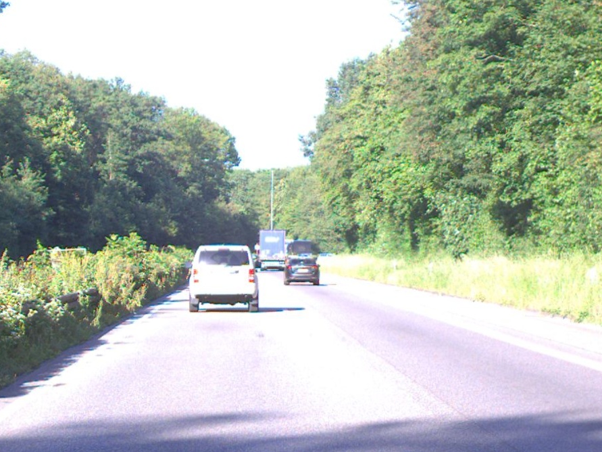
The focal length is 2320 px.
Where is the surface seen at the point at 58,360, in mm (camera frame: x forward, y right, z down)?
(31223, -3282, 1799)

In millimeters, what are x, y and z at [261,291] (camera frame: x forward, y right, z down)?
(59637, -1026, 1684)

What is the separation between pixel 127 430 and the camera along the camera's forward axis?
65.5ft

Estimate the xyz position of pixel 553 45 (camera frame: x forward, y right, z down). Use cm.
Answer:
(7960, 864, -612)

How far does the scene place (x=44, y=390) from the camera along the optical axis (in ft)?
83.9

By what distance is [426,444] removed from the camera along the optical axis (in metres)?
18.8

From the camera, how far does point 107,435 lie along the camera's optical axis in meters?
19.3

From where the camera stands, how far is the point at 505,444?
1885 centimetres

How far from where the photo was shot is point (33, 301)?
107 feet

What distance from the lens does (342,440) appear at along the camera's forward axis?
19.2m

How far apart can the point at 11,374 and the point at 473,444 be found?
8.21m

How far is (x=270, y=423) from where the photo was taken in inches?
826

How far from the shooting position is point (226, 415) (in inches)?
863
